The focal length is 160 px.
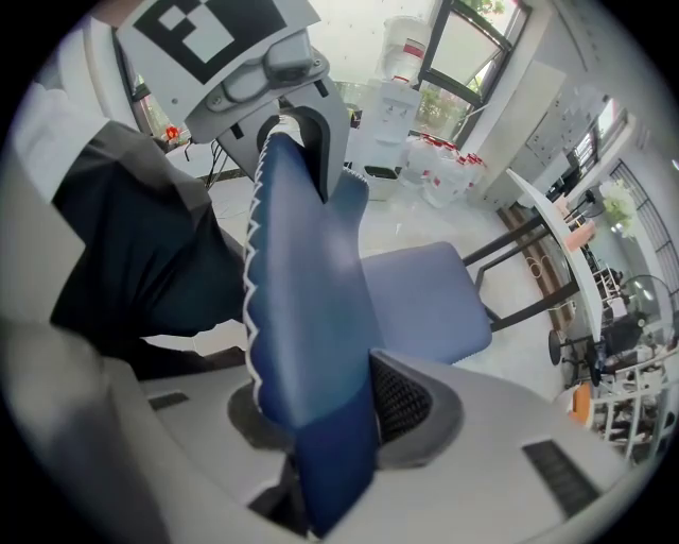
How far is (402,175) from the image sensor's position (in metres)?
1.42

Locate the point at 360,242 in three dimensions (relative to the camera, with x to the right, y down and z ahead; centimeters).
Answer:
(9.1, -18.0, 105.0)

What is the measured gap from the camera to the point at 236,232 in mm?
945

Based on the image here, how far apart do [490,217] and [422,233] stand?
136.4 cm

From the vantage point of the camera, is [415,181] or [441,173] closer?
[441,173]

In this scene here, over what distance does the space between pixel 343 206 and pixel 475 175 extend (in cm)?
207.7

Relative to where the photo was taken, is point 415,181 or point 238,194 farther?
point 415,181

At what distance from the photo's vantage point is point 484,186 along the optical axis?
1352 millimetres

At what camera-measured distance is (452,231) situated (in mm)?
1282

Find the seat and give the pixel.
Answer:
[419, 298]

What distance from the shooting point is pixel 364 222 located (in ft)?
3.73

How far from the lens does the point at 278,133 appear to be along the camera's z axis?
104 mm

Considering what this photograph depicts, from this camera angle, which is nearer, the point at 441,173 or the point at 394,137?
the point at 394,137

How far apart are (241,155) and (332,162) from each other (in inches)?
3.12

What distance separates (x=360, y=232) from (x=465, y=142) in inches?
78.00

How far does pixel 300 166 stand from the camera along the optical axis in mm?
120

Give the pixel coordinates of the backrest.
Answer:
(308, 320)

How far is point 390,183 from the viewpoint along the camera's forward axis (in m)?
1.12

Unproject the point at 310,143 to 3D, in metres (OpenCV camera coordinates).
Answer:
(-0.035, -0.123, 0.130)
